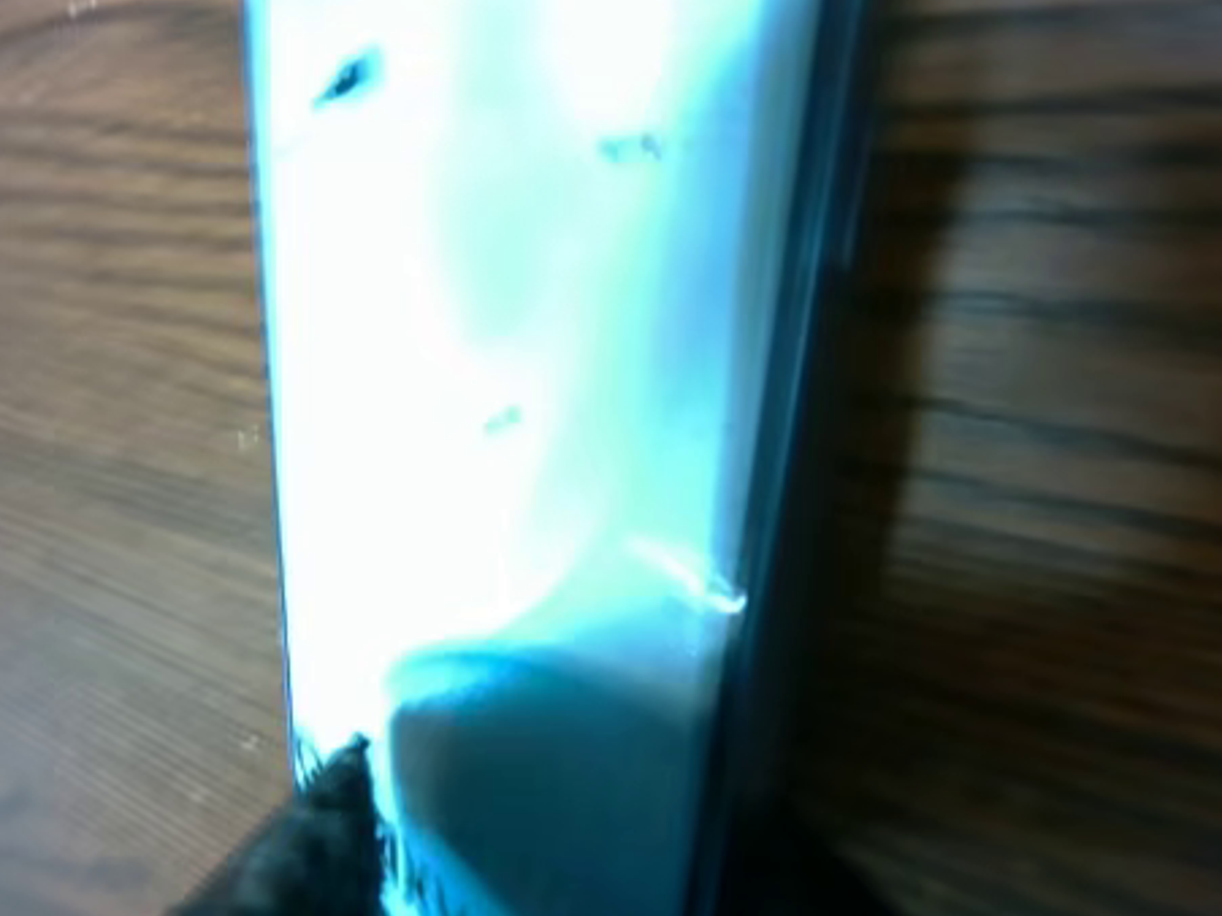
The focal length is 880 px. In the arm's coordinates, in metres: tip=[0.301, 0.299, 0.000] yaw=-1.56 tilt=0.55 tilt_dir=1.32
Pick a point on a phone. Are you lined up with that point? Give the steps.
Phone: pixel (559, 161)
Going straight down, the gripper lands at: (564, 795)
Offset right in the image ~ 0.000 m
Offset up in the image ~ 0.065 m
Image right, in the arm's axes = (cos(yaw), sin(yaw)) = (cos(-1.56), sin(-1.56)) = (0.011, -1.000)
Image up, in the arm's axes = (-sin(yaw), cos(yaw)) = (1.000, 0.011)
Move = offset right * image right + offset up * image up = 0.000 * (0.011, -1.000) + 0.065 * (1.000, 0.011) = (0.065, 0.001) m
Goal = tip + move = (0.301, 0.299) + (0.065, 0.001) = (0.366, 0.300) m
Distance to move = sqrt(0.065**2 + 0.001**2) = 0.065 m
Lined up (within 0.02 m)? 0.065 >= 0.02, so no
